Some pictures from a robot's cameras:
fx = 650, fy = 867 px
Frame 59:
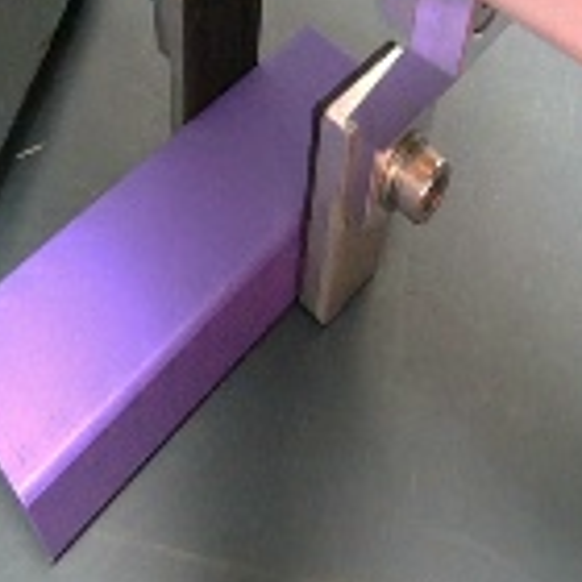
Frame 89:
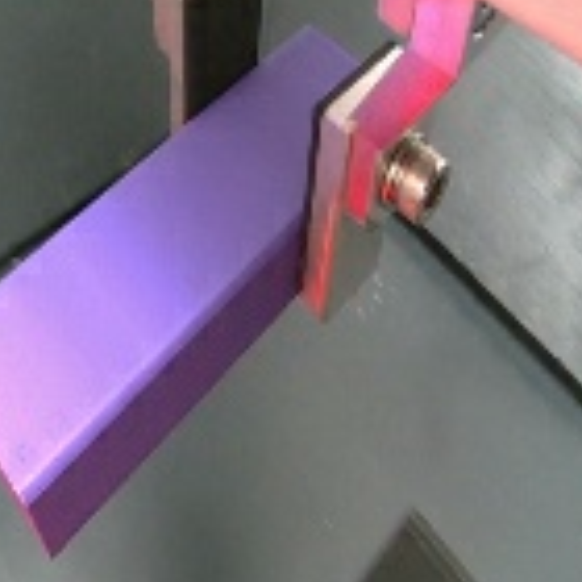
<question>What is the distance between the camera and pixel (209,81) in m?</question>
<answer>0.142</answer>
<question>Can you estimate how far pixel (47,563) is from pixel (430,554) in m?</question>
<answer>0.156</answer>
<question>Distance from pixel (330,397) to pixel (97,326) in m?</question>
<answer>0.217</answer>
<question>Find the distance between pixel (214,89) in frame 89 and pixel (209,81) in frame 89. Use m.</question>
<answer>0.002</answer>
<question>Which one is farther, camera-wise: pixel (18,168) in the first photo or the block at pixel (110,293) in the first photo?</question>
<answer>pixel (18,168) in the first photo</answer>
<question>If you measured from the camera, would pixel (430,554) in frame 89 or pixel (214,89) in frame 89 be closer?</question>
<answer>pixel (214,89) in frame 89</answer>
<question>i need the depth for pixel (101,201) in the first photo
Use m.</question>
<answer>0.150</answer>
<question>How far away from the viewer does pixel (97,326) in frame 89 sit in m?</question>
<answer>0.113</answer>
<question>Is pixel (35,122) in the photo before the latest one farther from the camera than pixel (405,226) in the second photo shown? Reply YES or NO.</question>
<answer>NO</answer>
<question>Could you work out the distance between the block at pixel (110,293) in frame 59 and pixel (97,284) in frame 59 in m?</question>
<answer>0.003</answer>
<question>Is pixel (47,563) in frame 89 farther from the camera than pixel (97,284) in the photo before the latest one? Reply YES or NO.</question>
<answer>YES</answer>
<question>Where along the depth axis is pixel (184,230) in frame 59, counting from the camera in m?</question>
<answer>0.147</answer>
